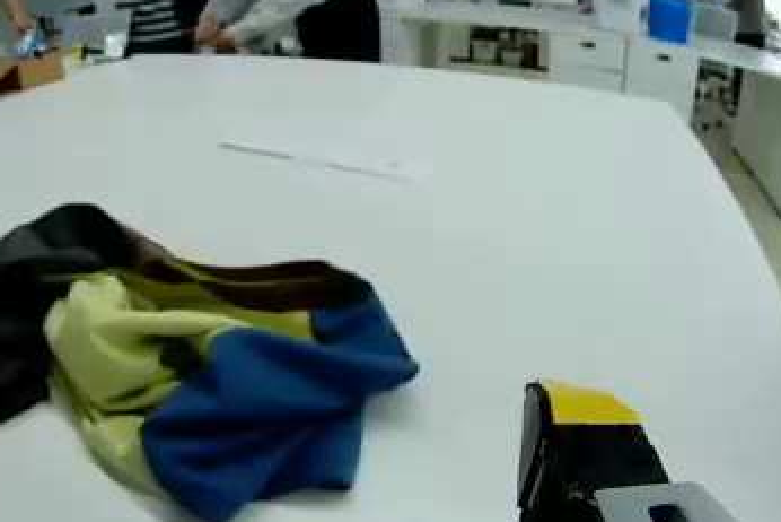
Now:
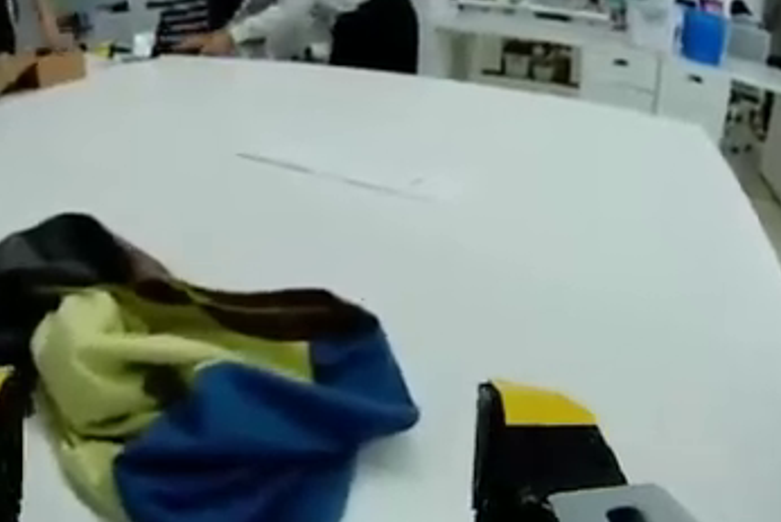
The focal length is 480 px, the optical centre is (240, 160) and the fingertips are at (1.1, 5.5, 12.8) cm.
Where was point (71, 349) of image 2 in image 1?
[88, 327]
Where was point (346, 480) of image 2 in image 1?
[356, 433]
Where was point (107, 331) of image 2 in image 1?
[121, 309]
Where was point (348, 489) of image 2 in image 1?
[360, 441]
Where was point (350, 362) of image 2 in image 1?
[348, 327]
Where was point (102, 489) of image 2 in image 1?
[129, 459]
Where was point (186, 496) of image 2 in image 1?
[212, 456]
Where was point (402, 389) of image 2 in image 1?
[399, 346]
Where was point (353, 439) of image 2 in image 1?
[359, 394]
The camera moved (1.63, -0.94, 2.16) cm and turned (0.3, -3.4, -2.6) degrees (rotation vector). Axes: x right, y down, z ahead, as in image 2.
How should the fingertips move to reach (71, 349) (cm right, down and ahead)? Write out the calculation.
Match in image 1: (88, 327)
Lens distortion: too large to triangulate
Estimated depth: about 23.4 cm
Right of the camera: about -9.2 cm
Down from the camera: about 10.2 cm
Offset = (right, down, depth) - fingertips = (-9.2, 10.2, 23.4) - (1.1, 5.5, 12.8) = (-10.3, 4.7, 10.6) cm
Between the fingers? no
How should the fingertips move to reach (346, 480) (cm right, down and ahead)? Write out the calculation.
Match in image 1: (356, 433)
Lens distortion: too large to triangulate
Estimated depth: about 20.2 cm
Right of the camera: about 5.4 cm
Down from the camera: about 16.4 cm
Offset = (right, down, depth) - fingertips = (5.4, 16.4, 20.2) - (1.1, 5.5, 12.8) = (4.3, 10.9, 7.4) cm
Between the fingers? no
